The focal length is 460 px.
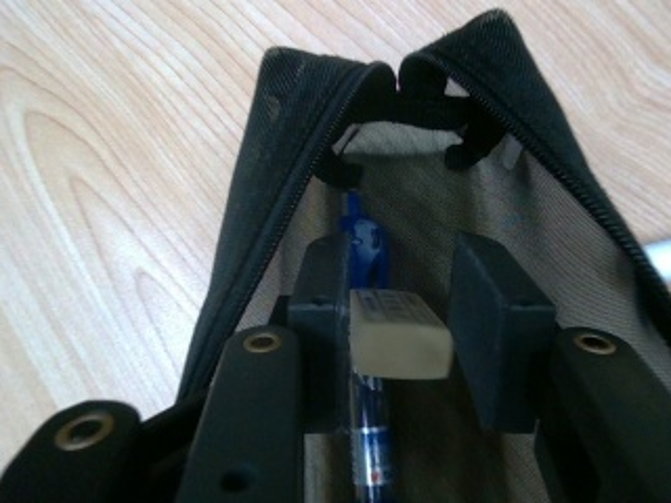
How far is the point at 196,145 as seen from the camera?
0.577ft

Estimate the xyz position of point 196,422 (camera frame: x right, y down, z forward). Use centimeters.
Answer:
(-2.1, 2.6, 6.9)

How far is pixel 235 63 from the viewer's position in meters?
0.183

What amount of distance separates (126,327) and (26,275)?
46 millimetres

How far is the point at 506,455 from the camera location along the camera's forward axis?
0.133m

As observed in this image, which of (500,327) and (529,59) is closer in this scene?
(500,327)

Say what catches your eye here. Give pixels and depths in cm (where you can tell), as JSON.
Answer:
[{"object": "white eraser", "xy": [399, 336]}, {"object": "blue pen", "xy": [363, 246], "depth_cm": 13.9}]

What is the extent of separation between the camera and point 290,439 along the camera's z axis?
53mm

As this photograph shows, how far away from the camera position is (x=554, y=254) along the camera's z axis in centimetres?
14.7

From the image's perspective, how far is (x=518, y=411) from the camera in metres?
0.077

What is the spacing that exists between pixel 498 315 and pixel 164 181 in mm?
140

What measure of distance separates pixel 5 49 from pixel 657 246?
0.865 feet

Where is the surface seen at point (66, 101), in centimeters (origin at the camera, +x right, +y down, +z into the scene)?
(-11.0, -6.1, 19.0)

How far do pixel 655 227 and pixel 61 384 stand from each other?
0.675 ft

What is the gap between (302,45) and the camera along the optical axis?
0.595 feet

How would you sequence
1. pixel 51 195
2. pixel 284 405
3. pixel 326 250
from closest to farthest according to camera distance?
1. pixel 284 405
2. pixel 326 250
3. pixel 51 195

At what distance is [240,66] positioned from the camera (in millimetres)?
183

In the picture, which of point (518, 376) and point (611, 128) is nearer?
point (518, 376)
